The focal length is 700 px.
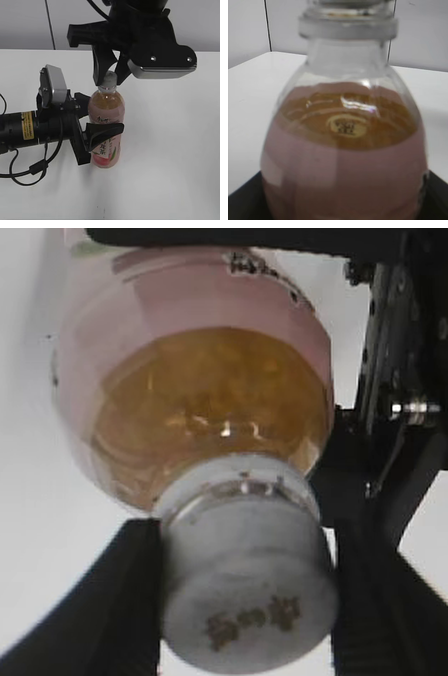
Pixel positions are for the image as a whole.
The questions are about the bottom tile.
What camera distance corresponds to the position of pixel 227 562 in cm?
10.4

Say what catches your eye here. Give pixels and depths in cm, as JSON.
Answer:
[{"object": "small round white ribbed cap", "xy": [247, 599], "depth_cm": 10.5}]

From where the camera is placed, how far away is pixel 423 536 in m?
0.433

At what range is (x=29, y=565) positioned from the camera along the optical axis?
1.250 ft

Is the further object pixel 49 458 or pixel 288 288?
pixel 49 458

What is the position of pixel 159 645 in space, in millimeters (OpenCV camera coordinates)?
(-10, 31, 115)

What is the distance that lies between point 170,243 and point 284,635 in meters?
0.085

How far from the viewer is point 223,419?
5.12 inches

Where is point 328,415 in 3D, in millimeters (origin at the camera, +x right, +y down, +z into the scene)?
(23, -8, 153)

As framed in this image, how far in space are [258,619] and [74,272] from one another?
0.096m

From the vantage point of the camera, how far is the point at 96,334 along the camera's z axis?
14.3cm

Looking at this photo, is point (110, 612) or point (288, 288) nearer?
point (110, 612)

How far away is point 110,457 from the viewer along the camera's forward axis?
13.8cm

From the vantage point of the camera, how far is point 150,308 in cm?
13.9

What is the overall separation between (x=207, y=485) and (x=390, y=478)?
0.284 feet

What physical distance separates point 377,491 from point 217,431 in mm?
77

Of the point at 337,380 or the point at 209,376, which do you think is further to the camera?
the point at 337,380

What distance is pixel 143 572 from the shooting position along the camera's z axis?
10.3 cm
